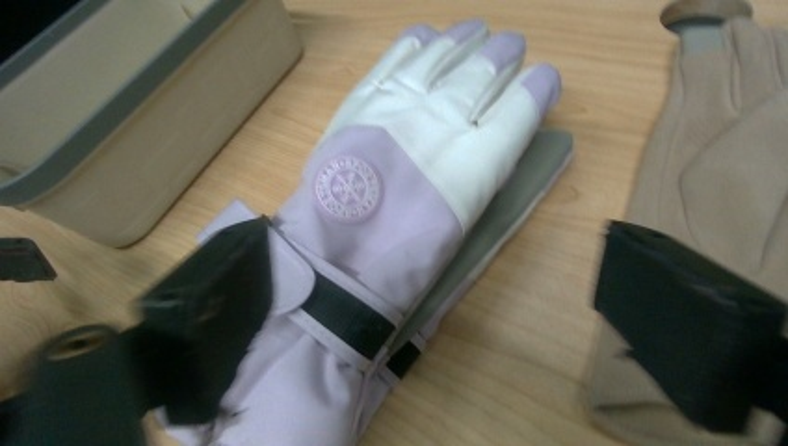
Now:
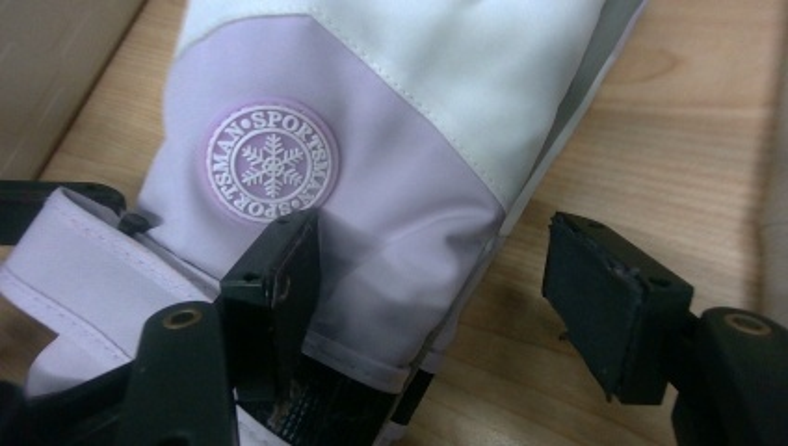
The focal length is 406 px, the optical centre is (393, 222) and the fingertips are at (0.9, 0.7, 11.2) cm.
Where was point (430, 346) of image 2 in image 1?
[418, 327]
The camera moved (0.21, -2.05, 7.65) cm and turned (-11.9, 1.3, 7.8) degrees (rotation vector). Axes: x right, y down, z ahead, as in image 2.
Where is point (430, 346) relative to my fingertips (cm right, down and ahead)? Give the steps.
In image 1: (418, 327)
Lens distortion: small
Without the rotation = (418, 327) rotated by (11.9, -1.3, -7.8) degrees = (416, 237)
Parallax in y = 237 − 346 = -109 px
Pixels from centre = 237 − 222 = 15 px
Depth = (focal length × move down − pixels from centre × move ahead) ÷ parallax = (406 × (-2.05) − 15 × 7.65) ÷ (-109) = (-832.3 − 114.75) ÷ (-109) = -947.05 ÷ (-109) = 8.7 cm
Right of the camera = (x − centre x) × depth ÷ focal length = (430 − 393) × 8.7 ÷ 406 = 0.8 cm
Down from the camera = (y − centre y) × depth ÷ focal length = (346 − 222) × 8.7 ÷ 406 = 2.7 cm
Offset = (right, down, depth) − fingertips = (0.8, 2.7, 8.7) − (0.9, 0.7, 11.2) = (-0.1, 2.0, -2.5) cm
If I closed now, would that point be between the fingertips? maybe
